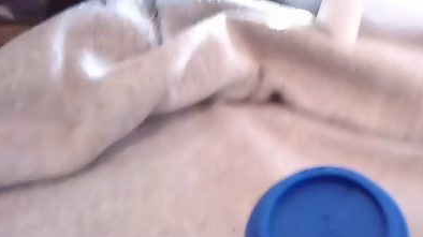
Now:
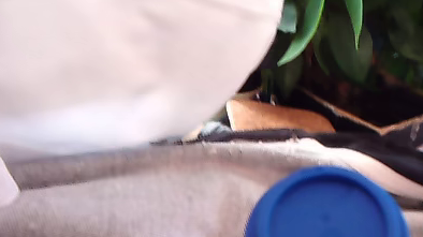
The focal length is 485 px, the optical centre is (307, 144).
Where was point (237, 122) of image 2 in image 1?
out of view
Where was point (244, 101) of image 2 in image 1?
out of view
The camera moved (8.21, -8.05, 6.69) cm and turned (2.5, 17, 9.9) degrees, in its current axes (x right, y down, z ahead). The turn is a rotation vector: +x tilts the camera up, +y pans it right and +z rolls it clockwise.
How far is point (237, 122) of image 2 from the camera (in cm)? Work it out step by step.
Same point in image 1: out of view, so can't triangulate
Depth by eye ~ 45.0 cm
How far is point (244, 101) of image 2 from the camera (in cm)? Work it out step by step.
Same point in image 1: out of view, so can't triangulate
Depth by eye ~ 49.4 cm
